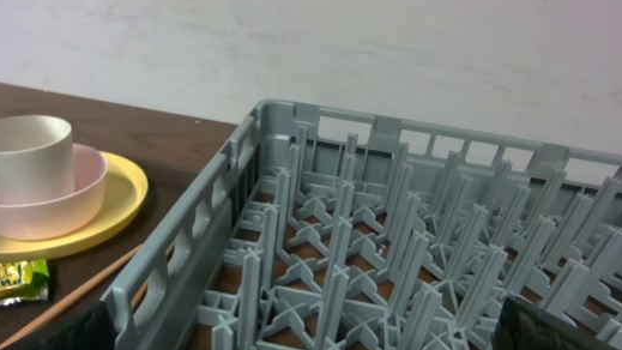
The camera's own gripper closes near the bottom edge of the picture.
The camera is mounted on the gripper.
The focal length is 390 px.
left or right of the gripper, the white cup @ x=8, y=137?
The answer is left.
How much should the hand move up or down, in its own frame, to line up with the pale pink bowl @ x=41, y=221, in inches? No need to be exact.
Go 3 in down.
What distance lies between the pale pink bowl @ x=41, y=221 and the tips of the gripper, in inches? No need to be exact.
Something like 12 in.
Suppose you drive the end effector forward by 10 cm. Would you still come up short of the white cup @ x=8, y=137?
yes
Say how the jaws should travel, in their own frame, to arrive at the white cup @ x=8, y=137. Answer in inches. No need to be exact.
The gripper should go 10 in left, 1 in down and 10 in forward.
